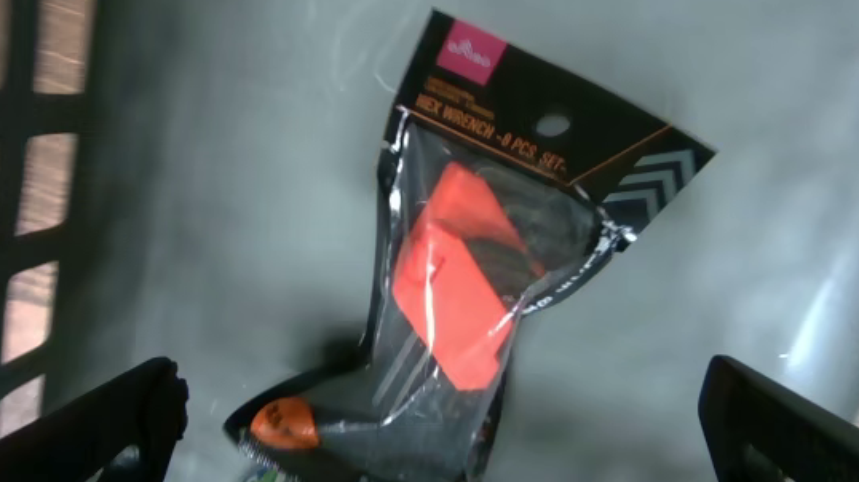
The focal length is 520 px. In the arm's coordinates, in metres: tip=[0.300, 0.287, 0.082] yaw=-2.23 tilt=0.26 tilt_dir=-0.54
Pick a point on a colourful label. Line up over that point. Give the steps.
Colourful label: pixel (471, 48)
Spot straight below the gripper: (445, 288)
Gap right in the image: about 0.007 m
Gap up in the image: about 0.063 m
Image right, in the arm's axes = (cos(yaw), sin(yaw)) = (cos(-2.23), sin(-2.23)) = (-0.612, -0.790)
Image up, in the arm's axes = (-sin(yaw), cos(yaw)) = (0.790, -0.612)
Move = gap right * image right + gap up * image up = 0.007 * (-0.612, -0.790) + 0.063 * (0.790, -0.612) = (0.045, -0.044) m
Goal = tip + move = (0.300, 0.287) + (0.045, -0.044) = (0.345, 0.243) m
Length of the move = sqrt(0.045^2 + (-0.044)^2) = 0.063 m
Lined up already (within 0.02 m)? 0.063 >= 0.02, so no
